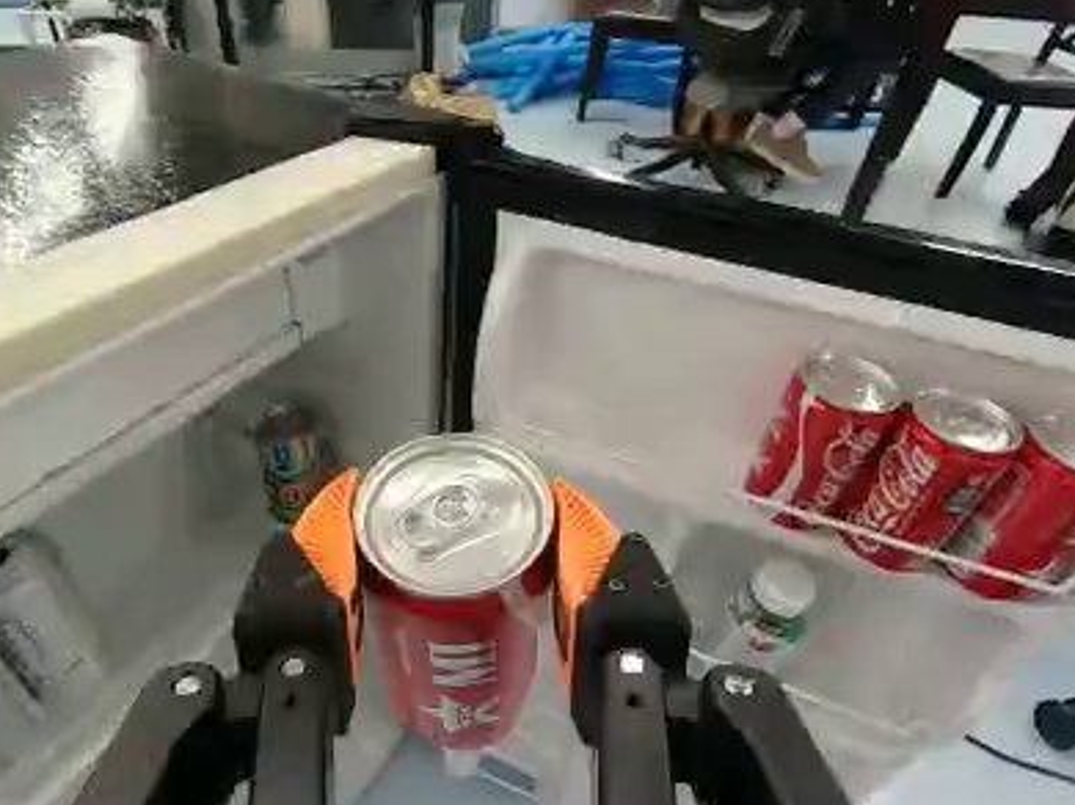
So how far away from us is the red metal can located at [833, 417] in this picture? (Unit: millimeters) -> The red metal can located at [833, 417] appears at a camera distance of 358 mm.
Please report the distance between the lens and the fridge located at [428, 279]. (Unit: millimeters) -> The depth of the fridge located at [428, 279] is 482 mm.
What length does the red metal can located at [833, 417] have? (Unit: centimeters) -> The estimated length of the red metal can located at [833, 417] is 9 cm.
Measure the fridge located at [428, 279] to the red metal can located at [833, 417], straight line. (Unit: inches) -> Going straight from the fridge located at [428, 279] to the red metal can located at [833, 417] covers 11 in.
